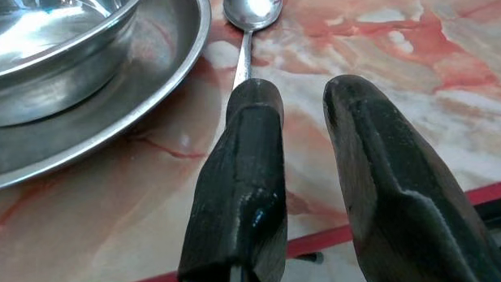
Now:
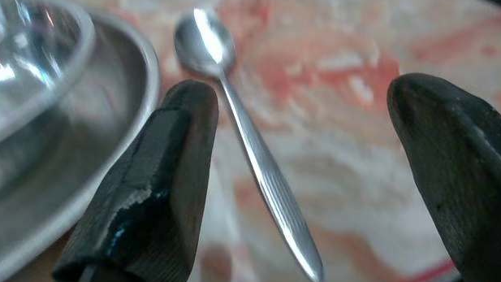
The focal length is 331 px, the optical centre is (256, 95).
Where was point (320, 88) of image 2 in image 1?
[360, 40]
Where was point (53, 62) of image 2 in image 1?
[117, 1]
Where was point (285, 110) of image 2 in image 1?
[324, 56]
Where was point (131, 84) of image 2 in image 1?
[185, 23]
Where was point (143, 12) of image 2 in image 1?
out of view
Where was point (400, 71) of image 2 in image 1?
[443, 28]
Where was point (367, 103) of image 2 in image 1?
[406, 54]
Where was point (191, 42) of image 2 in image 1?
out of view
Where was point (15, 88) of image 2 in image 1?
[83, 25]
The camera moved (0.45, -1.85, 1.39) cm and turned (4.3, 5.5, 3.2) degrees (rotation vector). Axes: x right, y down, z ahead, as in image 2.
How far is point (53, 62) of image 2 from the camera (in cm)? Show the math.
Match in image 1: (117, 1)
Lens distortion: small
Without the rotation = (117, 1) rotated by (-4.3, -5.5, -3.2) degrees = (76, 33)
Disparity in y = 33 - 62 = -29 px
Pixels from centre = 33 - 95 = -62 px
Depth = (focal length * move down - pixels from centre * move ahead) / disparity = (331 * (-1.85) - (-62) * 1.39) / (-29) = (-612.35 - (-86.18)) / (-29) = -526.17 / (-29) = 18.1 cm
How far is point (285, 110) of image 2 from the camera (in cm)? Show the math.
Match in image 1: (324, 56)
Lens distortion: small
Without the rotation = (324, 56) rotated by (-4.3, -5.5, -3.2) degrees = (290, 79)
Disparity in y = 79 - 110 = -31 px
Pixels from centre = 79 - 95 = -16 px
Depth = (focal length * move down - pixels from centre * move ahead) / disparity = (331 * (-1.85) - (-16) * 1.39) / (-31) = (-612.35 - (-22.24)) / (-31) = -590.11 / (-31) = 19.0 cm
